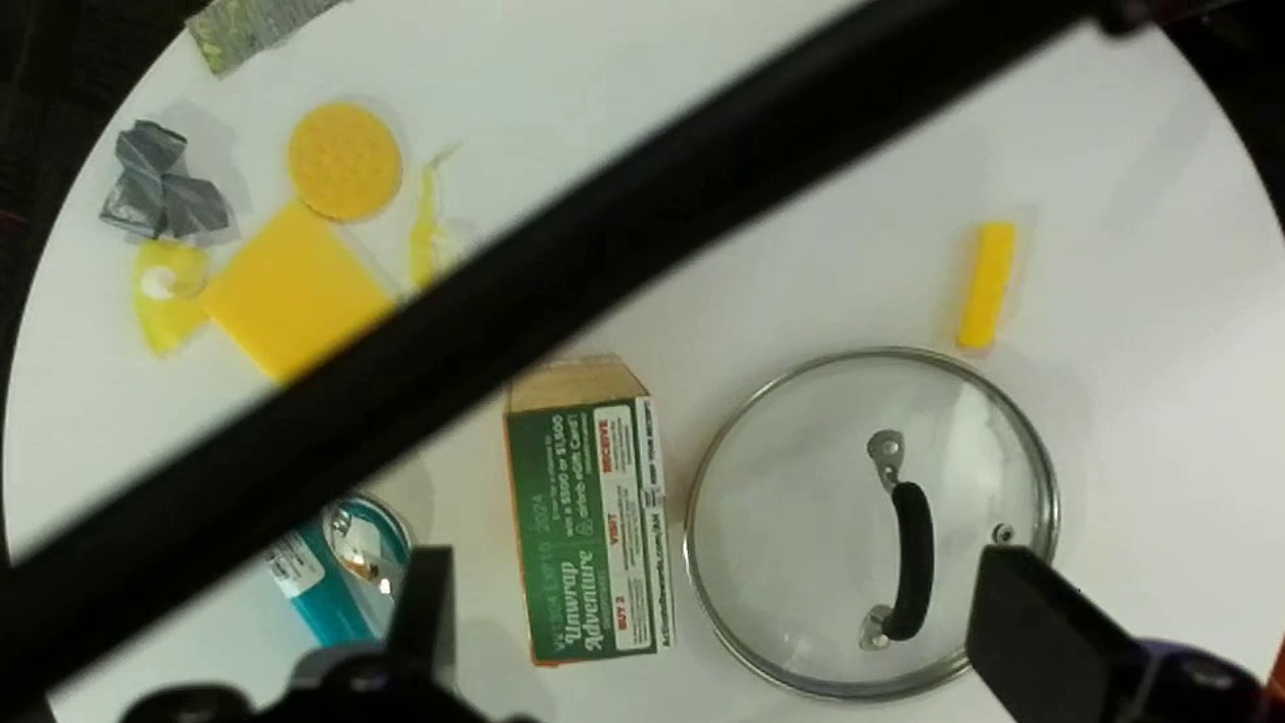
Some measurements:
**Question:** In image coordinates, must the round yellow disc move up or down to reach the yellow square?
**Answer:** down

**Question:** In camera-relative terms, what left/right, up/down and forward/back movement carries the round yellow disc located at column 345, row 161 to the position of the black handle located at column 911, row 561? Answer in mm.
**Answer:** right: 229mm; down: 167mm; back: 26mm

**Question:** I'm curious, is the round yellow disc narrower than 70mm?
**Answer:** yes

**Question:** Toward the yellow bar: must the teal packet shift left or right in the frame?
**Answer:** right

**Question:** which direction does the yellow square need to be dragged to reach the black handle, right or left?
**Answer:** right

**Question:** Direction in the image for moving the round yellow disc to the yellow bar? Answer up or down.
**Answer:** down

